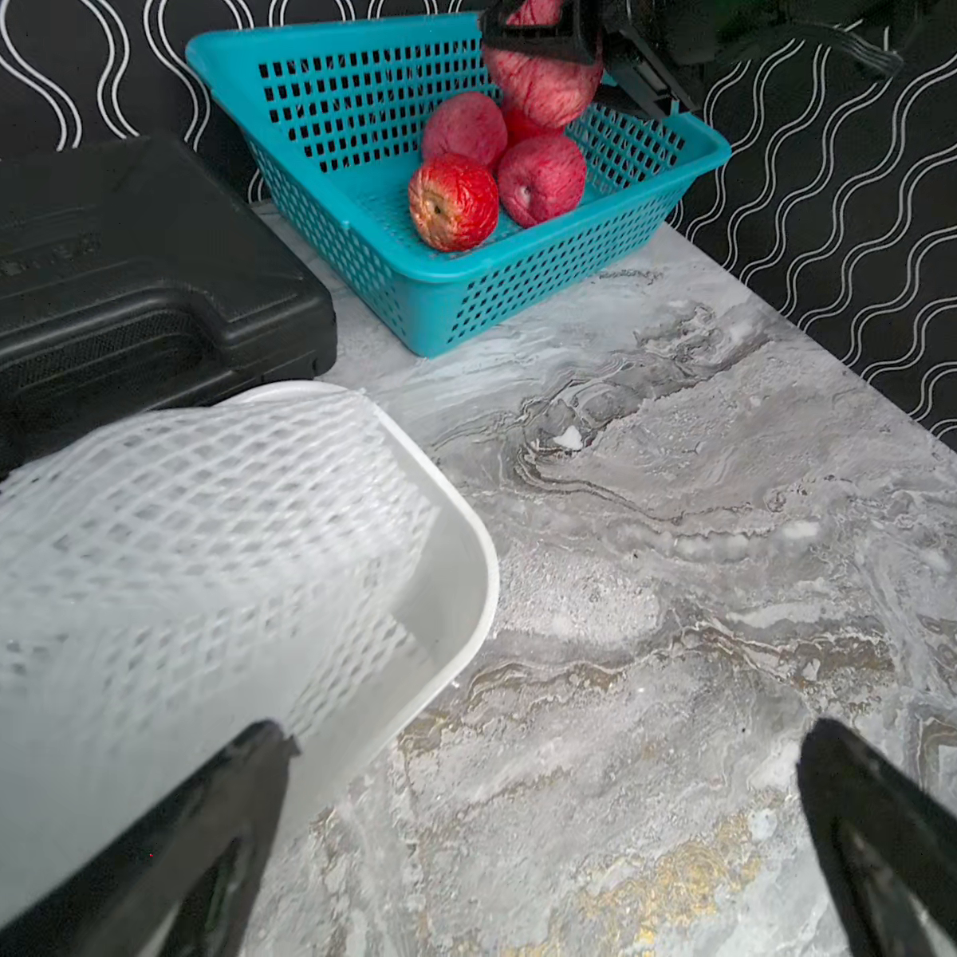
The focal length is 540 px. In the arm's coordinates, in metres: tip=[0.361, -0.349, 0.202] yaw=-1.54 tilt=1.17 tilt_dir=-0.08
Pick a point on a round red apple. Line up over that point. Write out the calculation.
Round red apple: pixel (452, 191)
Going straight down, the gripper lands at: (446, 855)
Gap right in the image ≈ -0.048 m
Gap up in the image ≈ 0.385 m
Image right, in the arm's axes = (cos(yaw), sin(yaw)) = (cos(-1.54), sin(-1.54)) = (0.031, -1.000)
Image up, in the arm's axes = (-sin(yaw), cos(yaw)) = (1.000, 0.031)
Move = gap right × image right + gap up × image up = -0.048 × (0.031, -1.000) + 0.385 × (1.000, 0.031) = (0.384, 0.060) m
Goal = tip + move = (0.361, -0.349) + (0.384, 0.060) = (0.745, -0.289) m
Length of the move = √(0.384² + 0.060²) = 0.389 m
Lined up before the move (within 0.02 m)? 0.389 ≥ 0.02, so no
